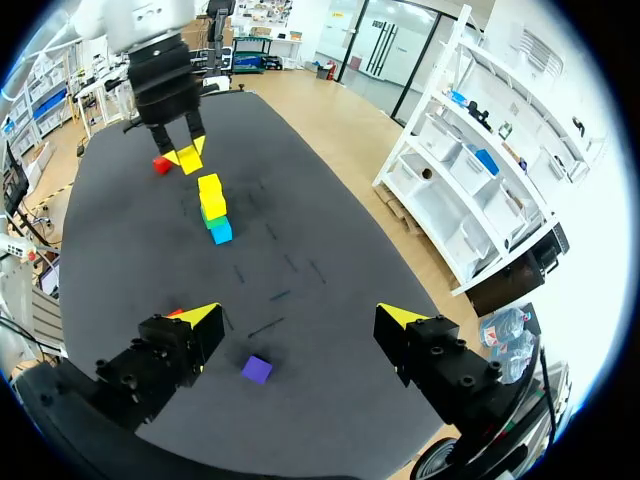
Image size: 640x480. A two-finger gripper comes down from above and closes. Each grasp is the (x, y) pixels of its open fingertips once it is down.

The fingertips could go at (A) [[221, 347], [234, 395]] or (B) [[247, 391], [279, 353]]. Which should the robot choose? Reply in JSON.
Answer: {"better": "B", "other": "misses"}

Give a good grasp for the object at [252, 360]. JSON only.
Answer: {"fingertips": [[239, 359], [274, 377]]}

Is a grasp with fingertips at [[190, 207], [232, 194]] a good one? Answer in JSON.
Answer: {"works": true}

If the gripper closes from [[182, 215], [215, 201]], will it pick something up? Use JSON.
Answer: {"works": false, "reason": "finger_hits_object"}

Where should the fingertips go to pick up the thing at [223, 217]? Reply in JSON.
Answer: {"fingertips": [[196, 211], [229, 201]]}

